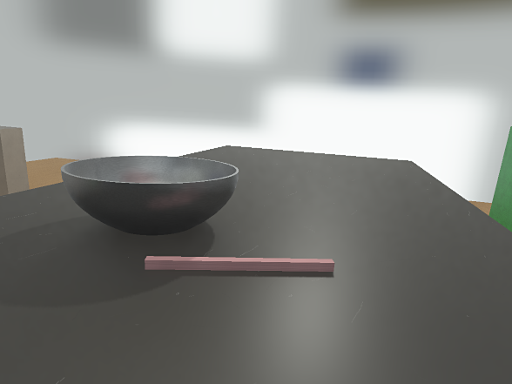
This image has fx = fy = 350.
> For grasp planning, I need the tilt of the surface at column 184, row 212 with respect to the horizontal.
59 degrees
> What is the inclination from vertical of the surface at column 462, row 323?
90 degrees
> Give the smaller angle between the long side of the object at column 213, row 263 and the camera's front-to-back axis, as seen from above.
84 degrees
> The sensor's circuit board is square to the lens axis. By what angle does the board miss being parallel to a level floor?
77 degrees
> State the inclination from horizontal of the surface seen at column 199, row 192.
81 degrees
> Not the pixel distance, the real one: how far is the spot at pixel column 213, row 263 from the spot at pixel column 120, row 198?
9.9 centimeters
